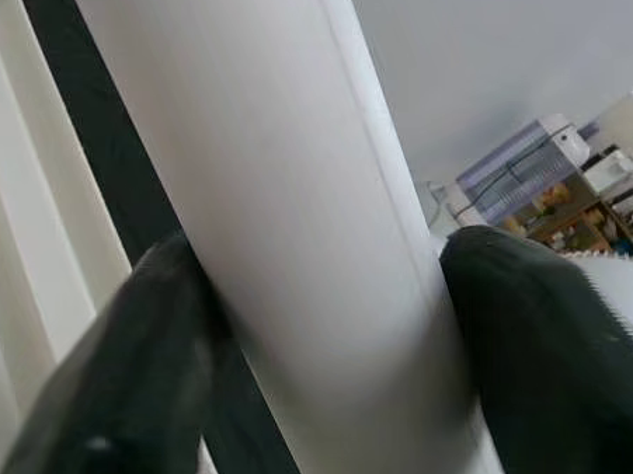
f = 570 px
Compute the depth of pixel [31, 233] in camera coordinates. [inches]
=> 9.7
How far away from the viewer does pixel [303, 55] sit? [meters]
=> 0.069
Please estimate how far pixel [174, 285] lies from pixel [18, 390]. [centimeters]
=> 17.2
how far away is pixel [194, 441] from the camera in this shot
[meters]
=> 0.071
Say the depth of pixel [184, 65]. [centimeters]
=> 6.7
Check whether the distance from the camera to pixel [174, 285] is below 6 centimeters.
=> no
